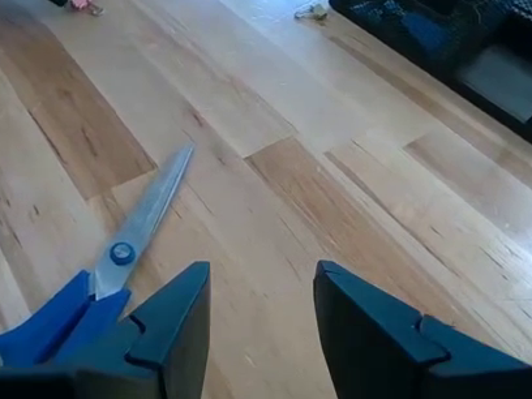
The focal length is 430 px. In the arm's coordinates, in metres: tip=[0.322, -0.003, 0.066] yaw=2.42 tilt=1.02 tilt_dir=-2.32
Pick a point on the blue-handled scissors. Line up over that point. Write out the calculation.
Blue-handled scissors: at (82, 310)
Spot straight below the gripper: (244, 374)
Offset right in the image ≈ -0.067 m
Offset up in the image ≈ 0.022 m
Image right, in the arm's axes = (cos(yaw), sin(yaw)) = (cos(2.42), sin(2.42)) = (-0.751, 0.661)
Image up, in the arm's axes = (-sin(yaw), cos(yaw)) = (-0.661, -0.751)
Move = offset right × image right + offset up × image up = -0.067 × (-0.751, 0.661) + 0.022 × (-0.661, -0.751) = (0.036, -0.061) m
Goal = tip + move = (0.322, -0.003) + (0.036, -0.061) = (0.358, -0.064) m
Length of the move = √(0.036² + (-0.061)²) = 0.071 m
Lined up before the move (within 0.02 m)? 0.071 ≥ 0.02, so no
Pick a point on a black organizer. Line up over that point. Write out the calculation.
Black organizer: at (520, 38)
Spot straight below the gripper: (244, 374)
Offset right in the image ≈ 0.228 m
Offset up in the image ≈ 0.265 m
Image right, in the arm's axes = (cos(yaw), sin(yaw)) = (cos(2.42), sin(2.42)) = (-0.751, 0.661)
Image up, in the arm's axes = (-sin(yaw), cos(yaw)) = (-0.661, -0.751)
Move = offset right × image right + offset up × image up = 0.228 × (-0.751, 0.661) + 0.265 × (-0.661, -0.751) = (-0.346, -0.048) m
Goal = tip + move = (0.322, -0.003) + (-0.346, -0.048) = (-0.024, -0.051) m
Length of the move = √((-0.346)² + (-0.048)²) = 0.349 m
Lined up before the move (within 0.02 m)? 0.349 ≥ 0.02, so no
